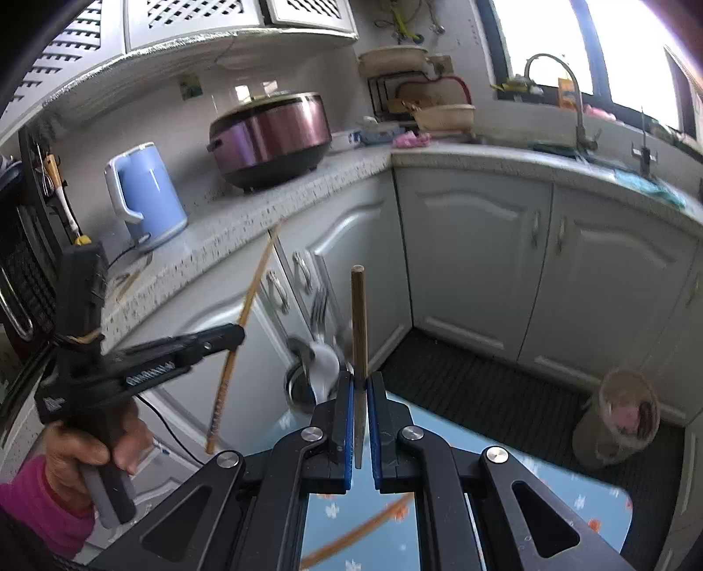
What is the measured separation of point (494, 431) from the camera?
75.7 centimetres

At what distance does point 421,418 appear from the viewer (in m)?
0.367

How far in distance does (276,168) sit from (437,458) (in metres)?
0.637

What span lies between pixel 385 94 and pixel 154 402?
1.395 metres

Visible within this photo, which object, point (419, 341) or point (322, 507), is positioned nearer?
point (322, 507)

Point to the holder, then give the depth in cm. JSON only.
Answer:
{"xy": [303, 386], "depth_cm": 31.5}

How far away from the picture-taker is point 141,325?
33.7cm

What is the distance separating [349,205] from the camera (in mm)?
638

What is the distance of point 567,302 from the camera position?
0.596m

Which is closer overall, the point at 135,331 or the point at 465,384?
the point at 135,331

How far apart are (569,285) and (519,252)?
175 millimetres

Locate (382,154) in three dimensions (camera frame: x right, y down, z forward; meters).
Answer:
(0.078, -0.433, 0.653)

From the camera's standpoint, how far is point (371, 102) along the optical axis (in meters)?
0.918

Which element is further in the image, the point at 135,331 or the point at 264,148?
the point at 264,148

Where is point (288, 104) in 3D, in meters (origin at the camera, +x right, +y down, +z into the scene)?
(-0.140, -0.444, 0.444)

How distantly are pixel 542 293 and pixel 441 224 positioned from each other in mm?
364

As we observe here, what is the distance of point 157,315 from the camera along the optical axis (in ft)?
1.173

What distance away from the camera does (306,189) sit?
1.639ft
